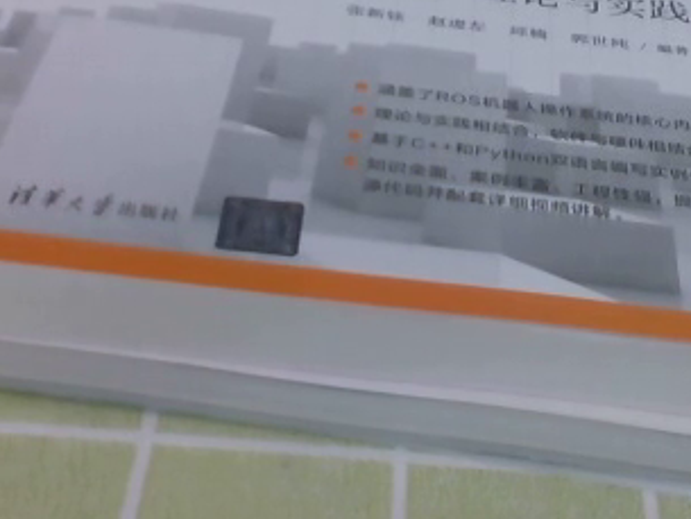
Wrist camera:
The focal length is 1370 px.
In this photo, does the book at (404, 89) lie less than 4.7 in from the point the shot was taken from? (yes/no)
no

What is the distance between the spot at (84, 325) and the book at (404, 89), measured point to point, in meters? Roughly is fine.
0.08 m

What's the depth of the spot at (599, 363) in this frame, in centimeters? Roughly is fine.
24 cm

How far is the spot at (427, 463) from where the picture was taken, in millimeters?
255 mm

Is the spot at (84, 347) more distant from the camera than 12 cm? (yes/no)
yes

